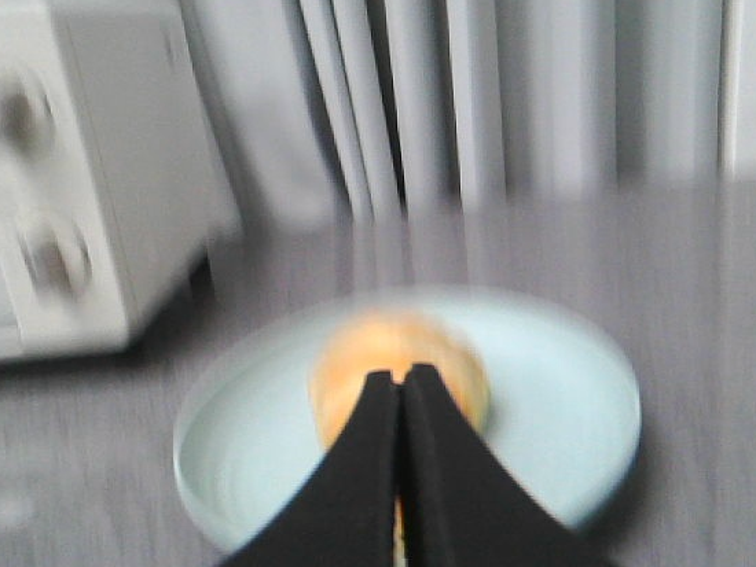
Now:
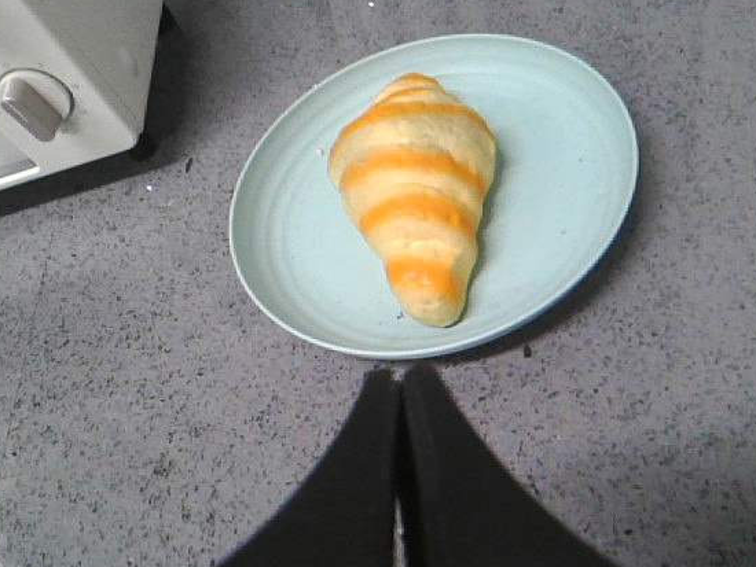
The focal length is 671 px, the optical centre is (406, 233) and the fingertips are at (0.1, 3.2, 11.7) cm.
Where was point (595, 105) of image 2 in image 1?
[599, 376]
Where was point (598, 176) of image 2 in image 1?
[596, 440]
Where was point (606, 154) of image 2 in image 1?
[607, 421]
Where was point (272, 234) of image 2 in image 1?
[227, 452]
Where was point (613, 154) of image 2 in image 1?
[614, 422]
